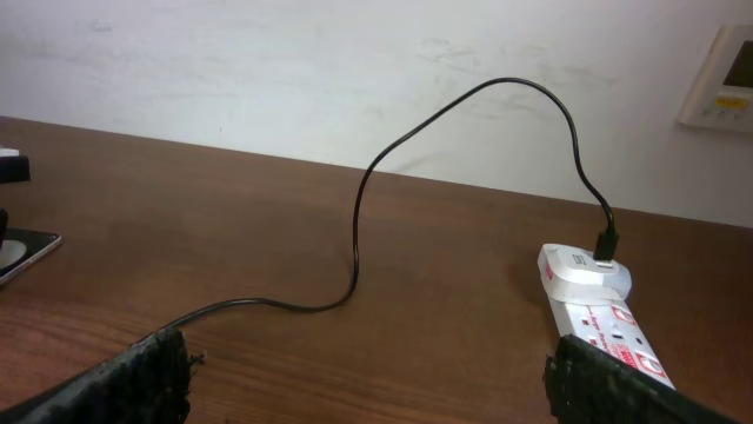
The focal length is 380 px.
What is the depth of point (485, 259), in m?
0.44
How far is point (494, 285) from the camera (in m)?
0.40
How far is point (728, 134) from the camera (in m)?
0.53
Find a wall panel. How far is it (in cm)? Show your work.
Location: (724, 75)
Opposite edges: (715, 37), (715, 128)
Size in pixels = 128 - 37 = 91 px
True size ≈ 12.0 cm
Distance = focal length * true size / size in pixels = 380 * 12.0 / 91 = 50.1 cm
